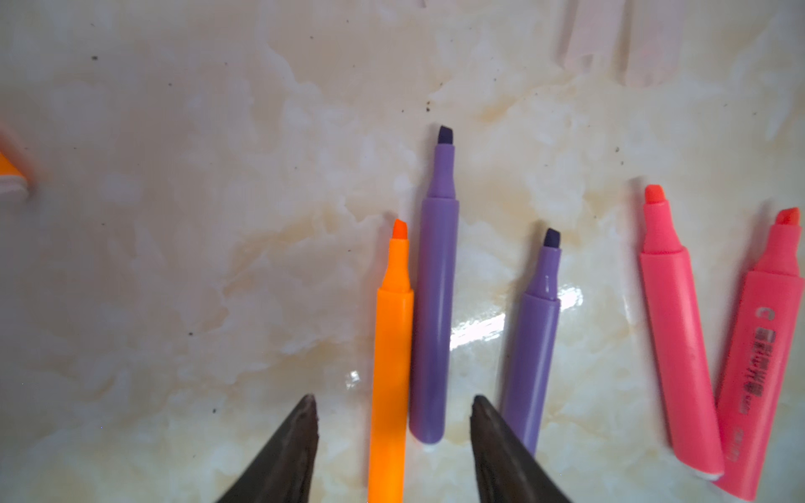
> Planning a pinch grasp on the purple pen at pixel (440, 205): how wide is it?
Approximately 1.4 centimetres
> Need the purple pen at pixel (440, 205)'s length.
Approximately 12.2 centimetres
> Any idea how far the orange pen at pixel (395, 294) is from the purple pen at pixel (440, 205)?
Approximately 3.7 centimetres
